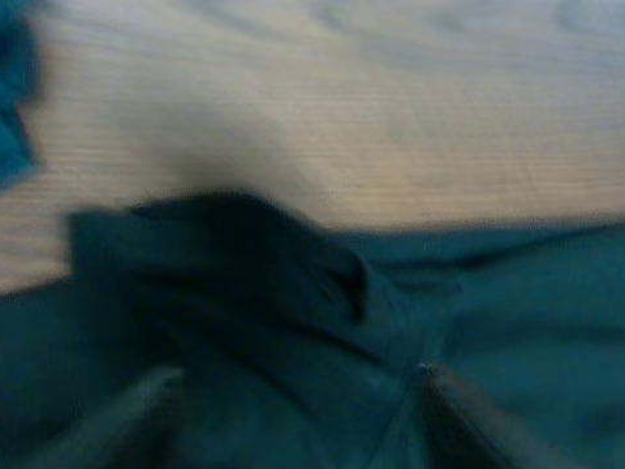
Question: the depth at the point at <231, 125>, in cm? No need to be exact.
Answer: 26

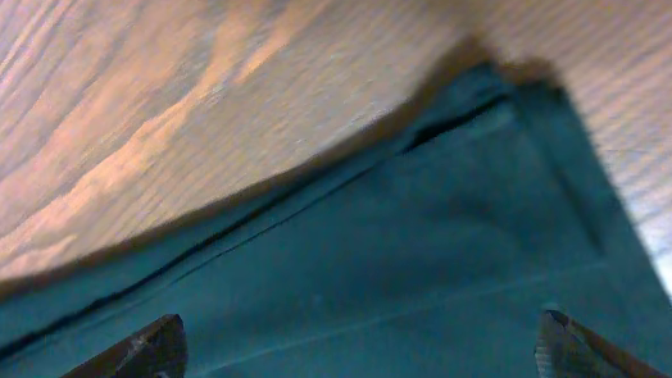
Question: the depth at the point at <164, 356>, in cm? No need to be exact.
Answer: 9

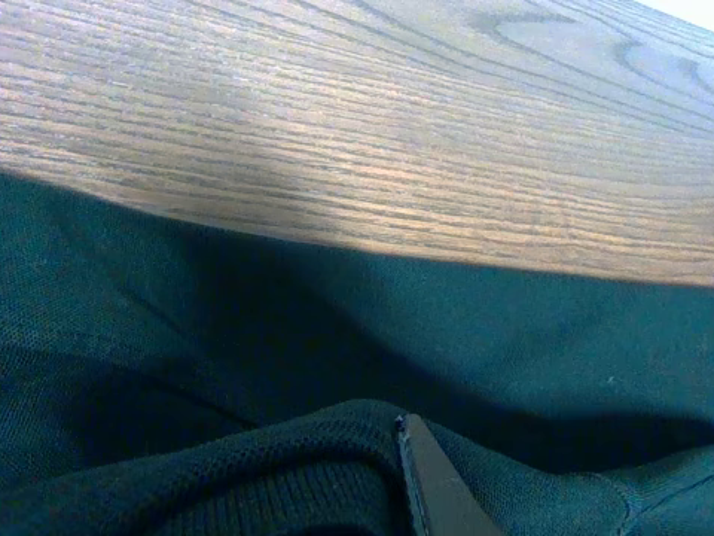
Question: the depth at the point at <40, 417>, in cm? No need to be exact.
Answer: 15

